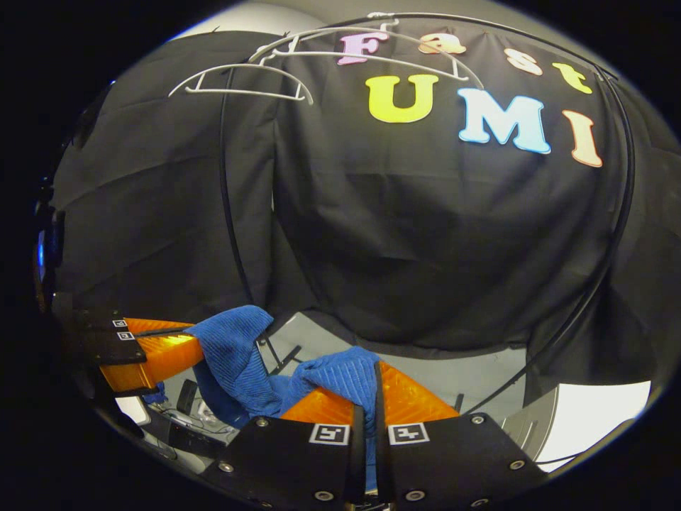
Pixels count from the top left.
Q: Looking at this photo, is the point at <204, 182> farther from the camera than the point at <335, 300>? (yes/no)
A: no
Q: Compare the point at <274, 162> with the point at <427, 123>: which one is closer to the camera?
A: the point at <427, 123>
Q: From the camera's viewpoint, is the point at <288, 213> closer in than the point at <464, 147>? (yes/no)
A: no
